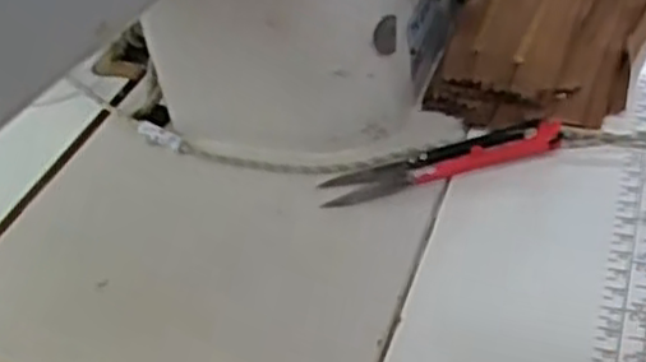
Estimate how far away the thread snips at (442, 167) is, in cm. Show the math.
Endpoints: (322, 204), (562, 138)
Real span: about 10.9 cm
Apparent span = sqrt((562 - 322)^2 + (204 - 138)^2) = 249 px
Focal length: about 910 px
Distance = focal length * real span / apparent span = 910 * 10.9 / 249 = 39.8 cm
